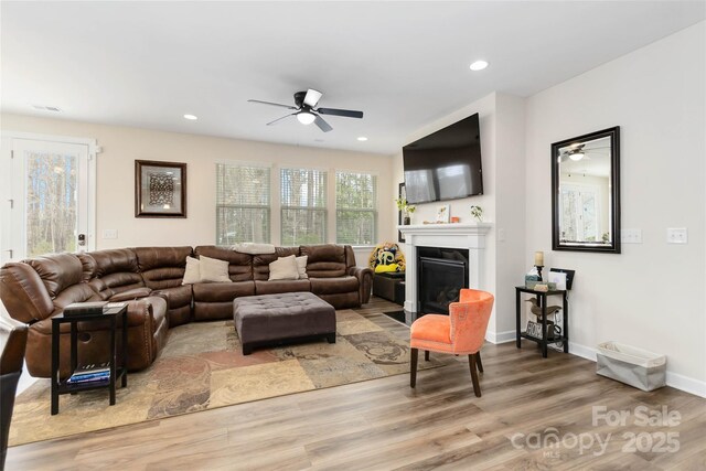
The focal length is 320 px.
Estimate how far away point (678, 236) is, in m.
2.54
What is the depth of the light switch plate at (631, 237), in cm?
282.4
